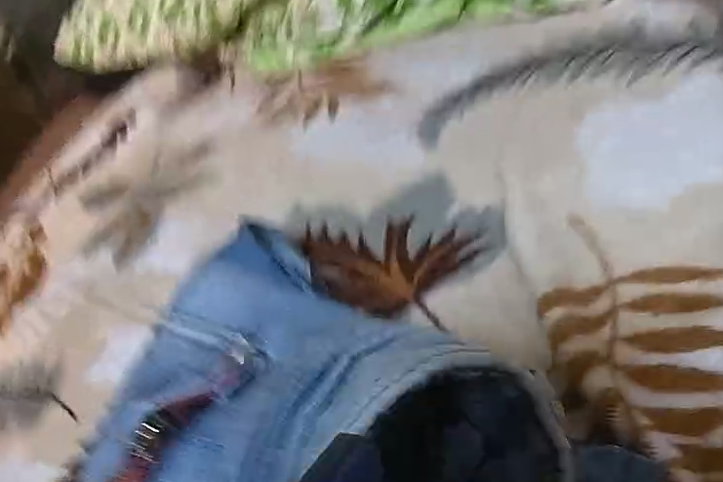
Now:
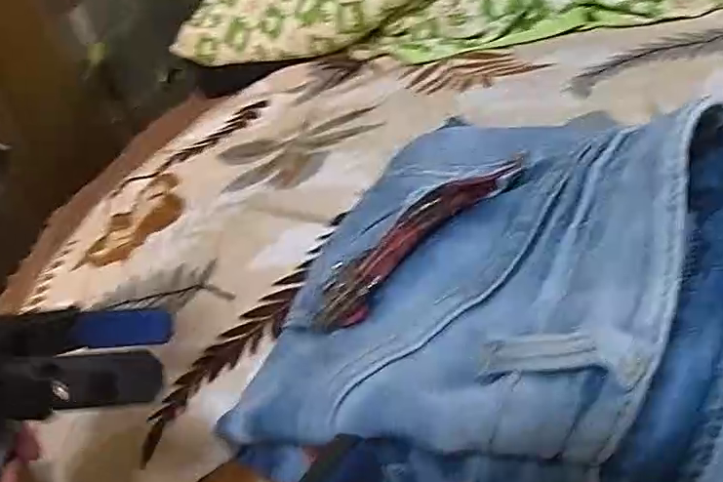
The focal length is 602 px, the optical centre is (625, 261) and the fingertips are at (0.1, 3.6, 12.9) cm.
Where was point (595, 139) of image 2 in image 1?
[324, 350]
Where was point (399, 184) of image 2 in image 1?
[163, 354]
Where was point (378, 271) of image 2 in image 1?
out of view
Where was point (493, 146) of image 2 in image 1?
[245, 319]
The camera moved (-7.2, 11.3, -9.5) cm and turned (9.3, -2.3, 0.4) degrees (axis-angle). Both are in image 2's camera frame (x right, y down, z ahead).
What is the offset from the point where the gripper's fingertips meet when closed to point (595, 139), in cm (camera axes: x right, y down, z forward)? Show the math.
In image 1: (324, 350)
Lens distortion: large, but it has little effect on this depth
Without the rotation = (324, 350) rotated by (-9.3, 2.3, -0.4) degrees = (344, 453)
Disparity in y = 453 - 139 = 314 px
Pixels from centre = 453 - 261 = 192 px
Depth = (focal length * move down - pixels from centre * move ahead) / disparity = (602 * 11.3 - 192 * (-9.5)) / 314 = (6802.6 - (-1824)) / 314 = 8626.6 / 314 = 27.5 cm
Right of the camera = (x - centre x) * depth / focal length = (595 - 625) * 27.5 / 602 = -1.4 cm
Down from the camera = (y - centre y) * depth / focal length = (139 - 261) * 27.5 / 602 = -5.6 cm
From the fingertips = (right, down, depth) - fingertips = (-1.4, -5.6, 27.5) - (0.1, 3.6, 12.9) = (-1.5, -9.2, 14.6) cm
Would closing now pinch that exact spot? no
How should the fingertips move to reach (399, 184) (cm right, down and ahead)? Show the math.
In image 1: (163, 354)
Lens distortion: too large to triangulate
Depth ~ 27.8 cm
Right of the camera ~ -11.0 cm
Down from the camera ~ -3.7 cm
From the fingertips = (right, down, depth) - fingertips = (-11.0, -3.7, 27.8) - (0.1, 3.6, 12.9) = (-11.1, -7.3, 14.9) cm
Would closing now pinch that exact spot? no
